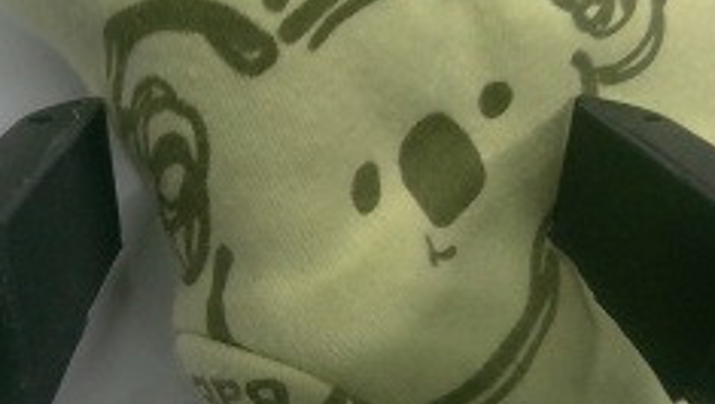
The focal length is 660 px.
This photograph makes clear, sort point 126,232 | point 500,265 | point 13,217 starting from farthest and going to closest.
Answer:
point 126,232, point 500,265, point 13,217

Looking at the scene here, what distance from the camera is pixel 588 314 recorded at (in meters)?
0.087

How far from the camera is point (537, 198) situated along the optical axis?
0.284ft

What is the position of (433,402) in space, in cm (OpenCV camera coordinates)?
(0.9, 2.3, 7.8)

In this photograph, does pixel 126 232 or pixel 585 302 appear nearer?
pixel 585 302

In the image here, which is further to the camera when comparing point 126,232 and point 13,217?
point 126,232

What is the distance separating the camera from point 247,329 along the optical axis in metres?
0.075

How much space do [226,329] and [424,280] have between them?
2.4 cm

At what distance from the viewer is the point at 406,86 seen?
0.078 meters

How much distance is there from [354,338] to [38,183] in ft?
0.126

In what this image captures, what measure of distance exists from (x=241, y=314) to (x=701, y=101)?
75 mm

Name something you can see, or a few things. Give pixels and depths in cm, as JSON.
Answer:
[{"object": "cloth", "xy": [421, 126], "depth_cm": 8.1}]

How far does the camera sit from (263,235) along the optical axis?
75 mm

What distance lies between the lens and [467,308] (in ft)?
0.270

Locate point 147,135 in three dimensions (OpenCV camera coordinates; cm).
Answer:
(-2.3, -0.7, 6.9)

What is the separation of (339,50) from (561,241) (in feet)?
0.129

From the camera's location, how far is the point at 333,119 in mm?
75

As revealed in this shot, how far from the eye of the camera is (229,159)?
0.073 metres
